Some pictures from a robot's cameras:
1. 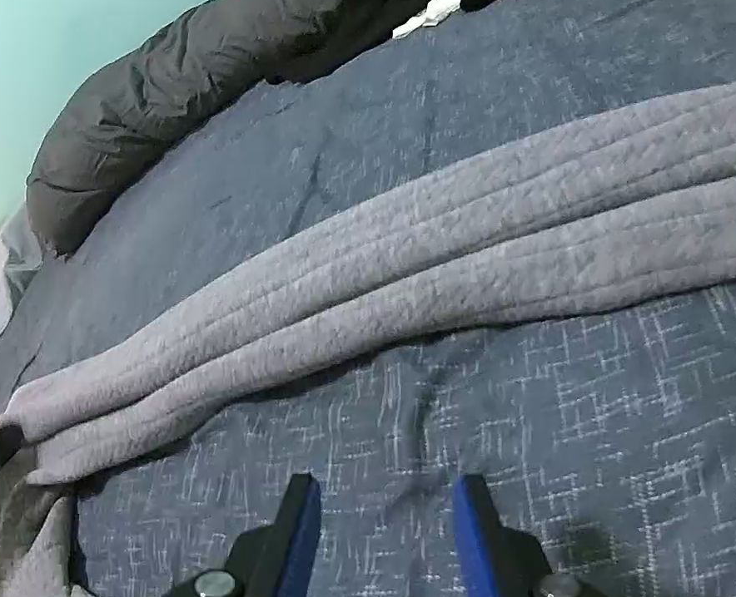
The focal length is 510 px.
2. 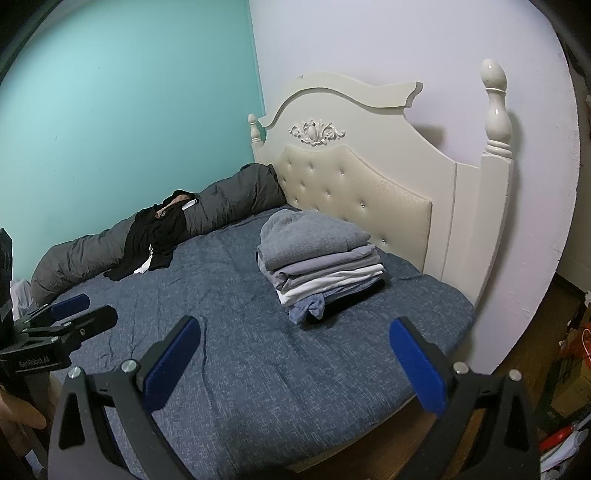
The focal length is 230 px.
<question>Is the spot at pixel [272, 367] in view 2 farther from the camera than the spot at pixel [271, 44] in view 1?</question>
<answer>No</answer>
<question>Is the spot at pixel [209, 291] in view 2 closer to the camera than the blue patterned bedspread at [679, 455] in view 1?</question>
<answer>No</answer>
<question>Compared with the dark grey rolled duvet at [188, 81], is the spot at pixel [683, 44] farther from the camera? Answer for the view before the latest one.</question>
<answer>No</answer>
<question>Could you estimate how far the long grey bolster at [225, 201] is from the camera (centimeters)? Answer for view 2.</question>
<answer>112.5</answer>
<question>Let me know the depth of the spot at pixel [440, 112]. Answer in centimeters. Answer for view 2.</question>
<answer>42.3</answer>
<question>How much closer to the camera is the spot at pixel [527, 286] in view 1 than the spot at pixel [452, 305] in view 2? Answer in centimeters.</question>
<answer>24.0</answer>
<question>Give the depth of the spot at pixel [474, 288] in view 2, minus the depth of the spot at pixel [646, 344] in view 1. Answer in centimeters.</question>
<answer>27.7</answer>
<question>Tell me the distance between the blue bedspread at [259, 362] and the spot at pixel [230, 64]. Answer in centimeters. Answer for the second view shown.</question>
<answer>167.9</answer>
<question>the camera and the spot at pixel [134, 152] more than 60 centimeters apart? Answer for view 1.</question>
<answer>Yes</answer>
